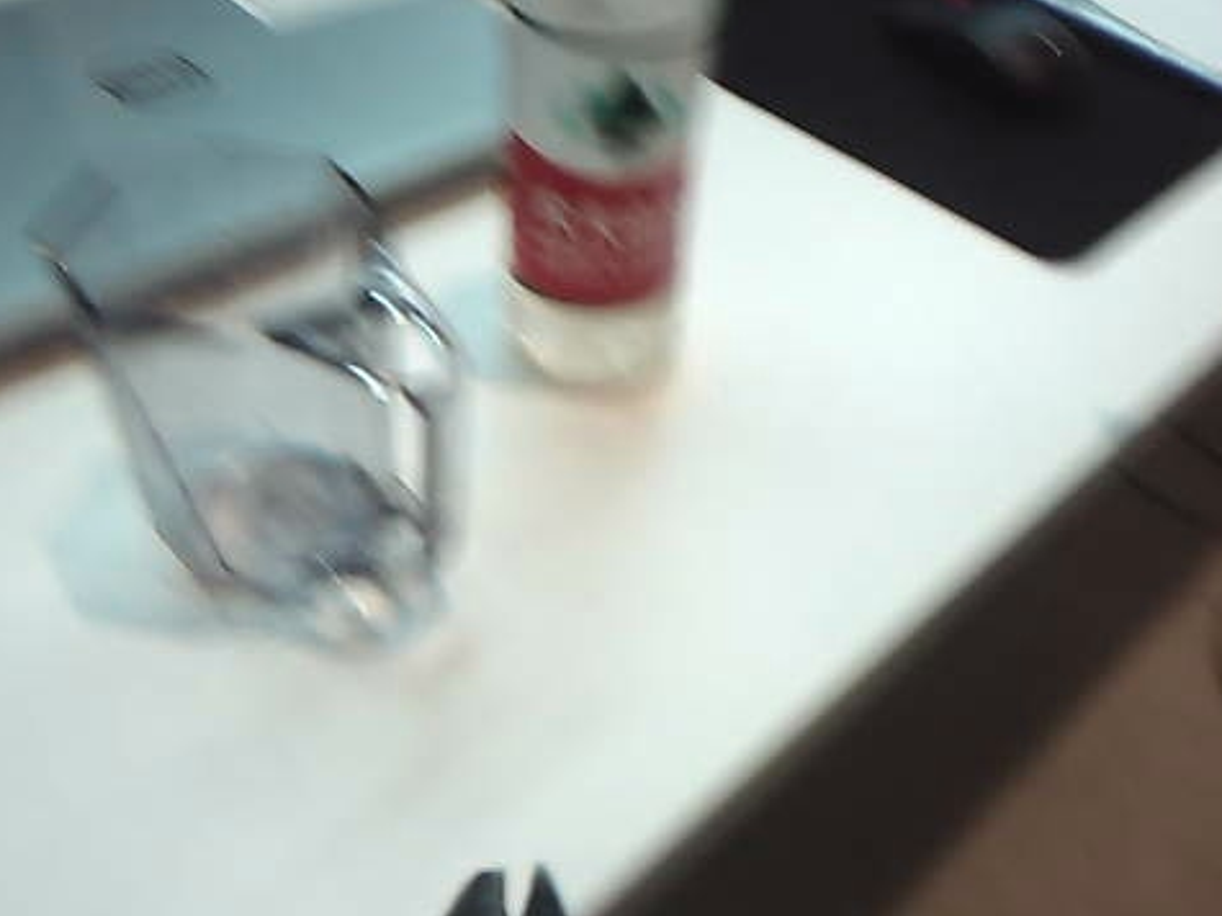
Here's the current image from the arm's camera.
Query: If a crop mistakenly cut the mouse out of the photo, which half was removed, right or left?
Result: right
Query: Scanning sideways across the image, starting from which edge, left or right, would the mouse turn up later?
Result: left
